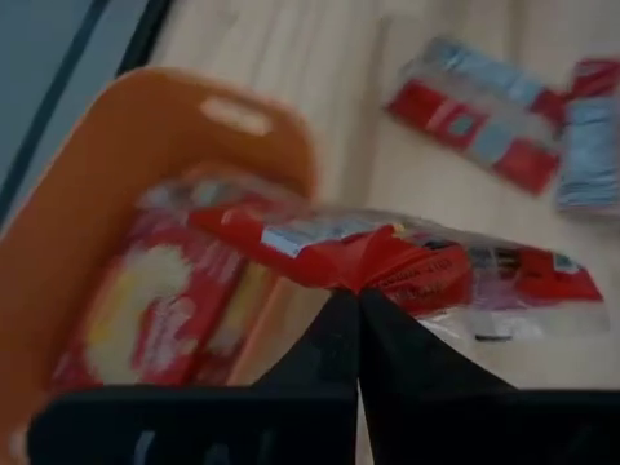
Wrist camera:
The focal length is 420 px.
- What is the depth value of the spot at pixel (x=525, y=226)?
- 35.1 centimeters
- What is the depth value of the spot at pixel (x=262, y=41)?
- 45.4 centimeters
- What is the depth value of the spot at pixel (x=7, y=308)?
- 28.8 centimeters
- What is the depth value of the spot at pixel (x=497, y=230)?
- 35.3 centimeters
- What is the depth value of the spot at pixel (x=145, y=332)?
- 30.6 centimeters
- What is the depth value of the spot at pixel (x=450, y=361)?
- 6.6 centimeters
